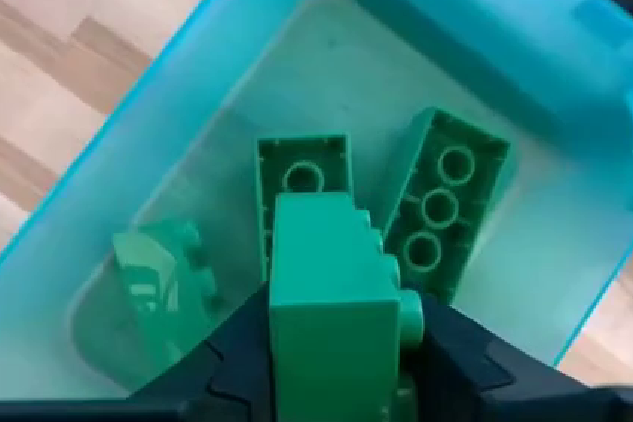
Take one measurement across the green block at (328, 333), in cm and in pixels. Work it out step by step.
Real size ≈ 2.5 cm
Opposite edges: (271, 333), (422, 333)
Size in the image = 422 − 271 = 151 px
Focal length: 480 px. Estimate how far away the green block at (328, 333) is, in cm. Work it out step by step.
Distance = focal length × real size ÷ size in the image = 480 × 2.5 ÷ 151 = 7.9 cm
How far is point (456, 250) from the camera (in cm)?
16.3
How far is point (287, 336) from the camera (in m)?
0.074
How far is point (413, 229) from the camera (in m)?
0.164
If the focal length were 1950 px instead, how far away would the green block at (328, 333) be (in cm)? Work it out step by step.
Distance = focal length × real size ÷ size in the image = 1950 × 2.5 ÷ 151 = 32.3 cm
